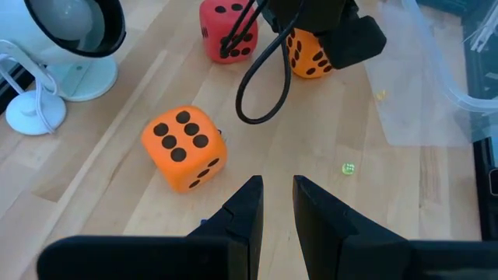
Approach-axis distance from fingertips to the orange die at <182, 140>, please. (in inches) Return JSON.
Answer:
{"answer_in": 7.5}
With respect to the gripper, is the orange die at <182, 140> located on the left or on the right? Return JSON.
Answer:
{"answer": "left"}
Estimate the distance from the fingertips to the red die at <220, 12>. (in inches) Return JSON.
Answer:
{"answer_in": 15.5}
